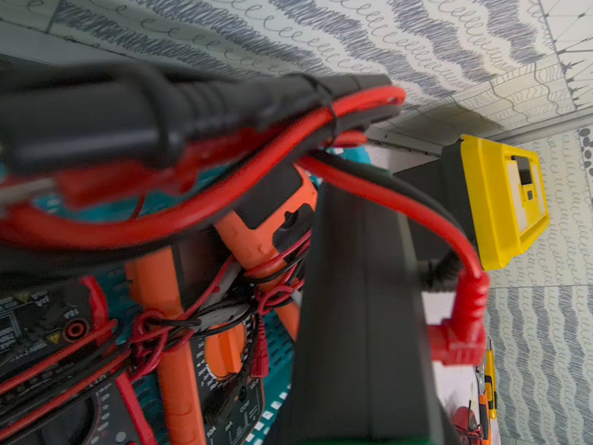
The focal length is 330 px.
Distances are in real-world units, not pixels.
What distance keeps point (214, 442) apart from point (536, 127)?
81.4cm

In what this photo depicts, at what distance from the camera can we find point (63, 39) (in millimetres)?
272

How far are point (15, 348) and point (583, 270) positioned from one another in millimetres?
880

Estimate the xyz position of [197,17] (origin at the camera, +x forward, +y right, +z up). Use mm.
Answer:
(255, -68, 140)

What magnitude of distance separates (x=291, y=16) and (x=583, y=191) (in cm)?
73.4

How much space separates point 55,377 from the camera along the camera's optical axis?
0.178 m

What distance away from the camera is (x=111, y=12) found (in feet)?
0.811

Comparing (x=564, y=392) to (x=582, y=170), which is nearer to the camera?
(x=582, y=170)

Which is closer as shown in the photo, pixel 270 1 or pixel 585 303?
pixel 270 1

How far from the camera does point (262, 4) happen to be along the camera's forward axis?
0.246 meters

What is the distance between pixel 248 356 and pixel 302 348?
20.4 cm

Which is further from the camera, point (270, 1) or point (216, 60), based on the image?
point (216, 60)

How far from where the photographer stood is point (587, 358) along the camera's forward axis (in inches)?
24.96

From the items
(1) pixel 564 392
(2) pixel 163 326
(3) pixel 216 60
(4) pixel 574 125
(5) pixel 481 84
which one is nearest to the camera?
(2) pixel 163 326

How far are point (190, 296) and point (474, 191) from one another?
36.8 cm

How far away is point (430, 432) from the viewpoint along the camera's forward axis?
60mm

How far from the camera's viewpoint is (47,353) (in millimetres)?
184

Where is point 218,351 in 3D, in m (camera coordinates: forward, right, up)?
(0.244, -0.050, -0.082)

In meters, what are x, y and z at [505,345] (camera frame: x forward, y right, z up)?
(0.765, 0.528, -0.292)

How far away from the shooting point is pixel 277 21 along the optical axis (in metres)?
0.265

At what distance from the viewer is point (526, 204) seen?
0.472m

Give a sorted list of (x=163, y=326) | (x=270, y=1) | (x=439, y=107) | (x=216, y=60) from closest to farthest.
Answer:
1. (x=163, y=326)
2. (x=270, y=1)
3. (x=216, y=60)
4. (x=439, y=107)

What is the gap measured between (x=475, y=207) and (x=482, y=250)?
0.057m
